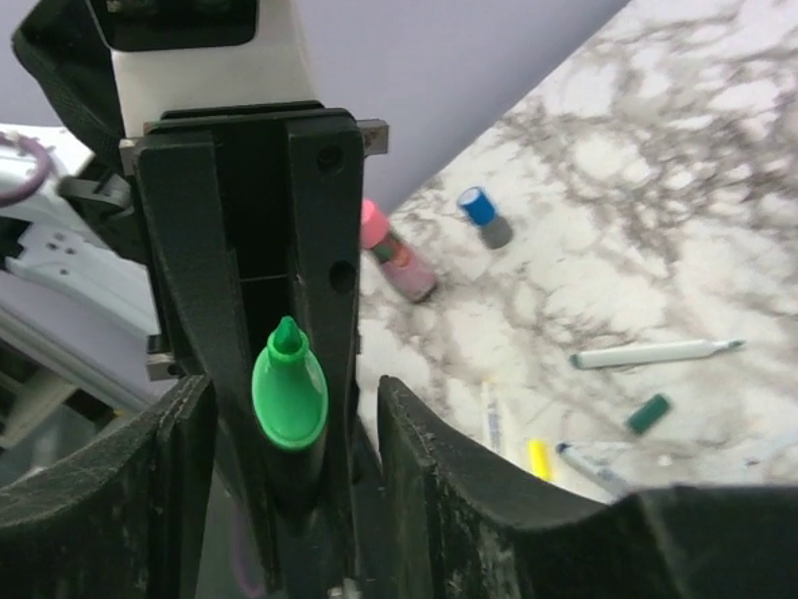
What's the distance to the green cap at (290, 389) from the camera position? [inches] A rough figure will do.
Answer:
5 in.
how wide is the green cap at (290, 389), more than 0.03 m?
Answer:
No.
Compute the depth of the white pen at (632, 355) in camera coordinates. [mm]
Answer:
427 mm.
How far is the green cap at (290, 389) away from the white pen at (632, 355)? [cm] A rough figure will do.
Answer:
39 cm.
